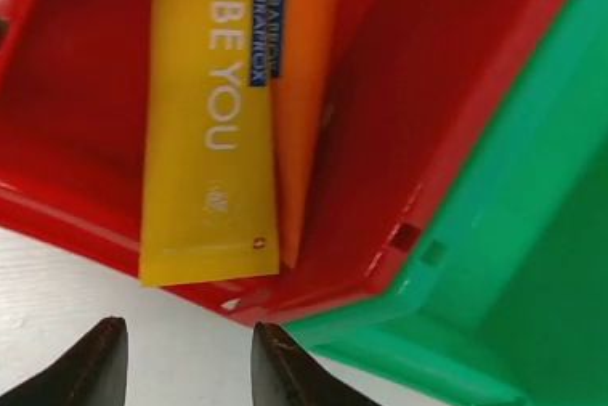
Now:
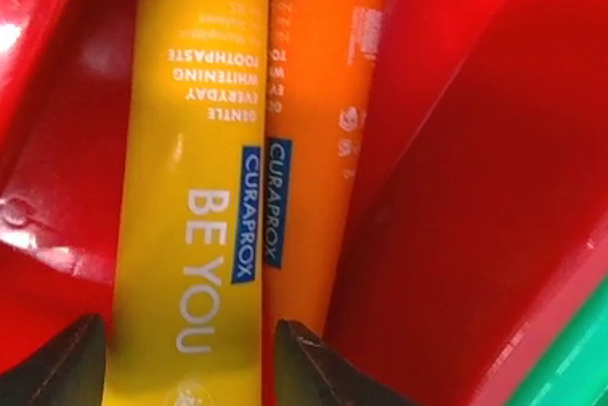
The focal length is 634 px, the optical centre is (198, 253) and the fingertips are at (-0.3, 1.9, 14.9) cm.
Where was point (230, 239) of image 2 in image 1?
[246, 46]
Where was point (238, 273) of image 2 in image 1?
[253, 77]
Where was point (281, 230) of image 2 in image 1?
[281, 43]
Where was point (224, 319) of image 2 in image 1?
[244, 119]
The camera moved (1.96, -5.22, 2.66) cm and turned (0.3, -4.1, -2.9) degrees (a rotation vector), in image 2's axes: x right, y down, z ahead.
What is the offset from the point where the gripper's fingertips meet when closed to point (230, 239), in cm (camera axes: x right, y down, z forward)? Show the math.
In image 1: (246, 46)
Lens distortion: small
With the camera's turn undone = (246, 46) rotated by (-0.3, 4.1, 2.9) degrees = (302, 52)
Shift in y = 52 − 239 = -187 px
Pixels from centre = 52 − 253 = -201 px
Depth = (focal length × move down − pixels from centre × move ahead) / shift = (634 × (-5.22) − (-201) × 2.66) / (-187) = (-3309.48 − (-534.66)) / (-187) = -2774.82 / (-187) = 14.8 cm
Right of the camera = (x − centre x) × depth / focal length = (230 − 198) × 14.8 / 634 = 0.7 cm
Down from the camera = (y − centre y) × depth / focal length = (239 − 253) × 14.8 / 634 = -0.3 cm
From the fingertips = (right, down, depth) − fingertips = (0.7, -0.3, 14.8) − (-0.3, 1.9, 14.9) = (1.0, -2.2, -0.1) cm
Between the fingers? no
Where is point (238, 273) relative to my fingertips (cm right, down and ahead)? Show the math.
In image 1: (253, 77)
Lens distortion: small
With the camera's turn undone = (253, 77) rotated by (-0.3, 4.1, 2.9) degrees = (308, 83)
Shift in y = 83 − 273 = -190 px
Pixels from centre = 83 − 253 = -170 px
Depth = (focal length × move down − pixels from centre × move ahead) / shift = (634 × (-5.22) − (-170) × 2.66) / (-190) = (-3309.48 − (-452.2)) / (-190) = -2857.28 / (-190) = 15.0 cm
Right of the camera = (x − centre x) × depth / focal length = (238 − 198) × 15.0 / 634 = 0.9 cm
Down from the camera = (y − centre y) × depth / focal length = (273 − 253) × 15.0 / 634 = 0.5 cm
From the fingertips = (right, down, depth) − fingertips = (0.9, 0.5, 15.0) − (-0.3, 1.9, 14.9) = (1.2, -1.4, 0.1) cm
Between the fingers? maybe
